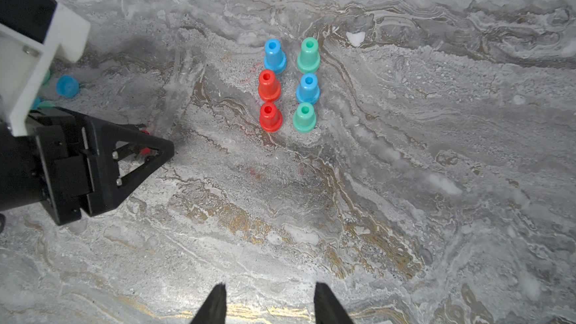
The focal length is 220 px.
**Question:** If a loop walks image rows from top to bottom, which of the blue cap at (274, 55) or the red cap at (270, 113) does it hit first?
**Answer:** the blue cap

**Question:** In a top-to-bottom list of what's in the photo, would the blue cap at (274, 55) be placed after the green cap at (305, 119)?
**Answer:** no

